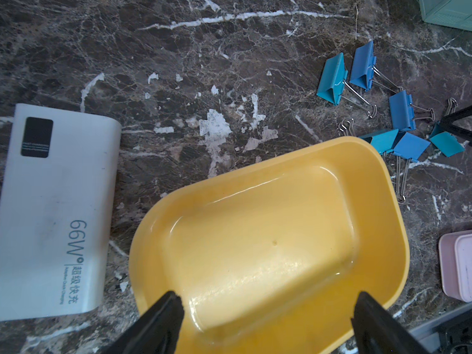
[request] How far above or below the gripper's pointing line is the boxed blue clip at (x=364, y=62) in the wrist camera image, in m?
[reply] Up by 0.095 m.
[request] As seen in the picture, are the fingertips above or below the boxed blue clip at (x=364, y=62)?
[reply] Below.
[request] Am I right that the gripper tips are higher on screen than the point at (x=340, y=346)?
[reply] Yes.
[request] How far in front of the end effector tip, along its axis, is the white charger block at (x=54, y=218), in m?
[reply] 0.068 m.
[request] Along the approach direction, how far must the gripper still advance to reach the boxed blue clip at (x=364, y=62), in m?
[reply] 0.263 m.
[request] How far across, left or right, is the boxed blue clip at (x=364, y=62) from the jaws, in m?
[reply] Right by 0.132 m.
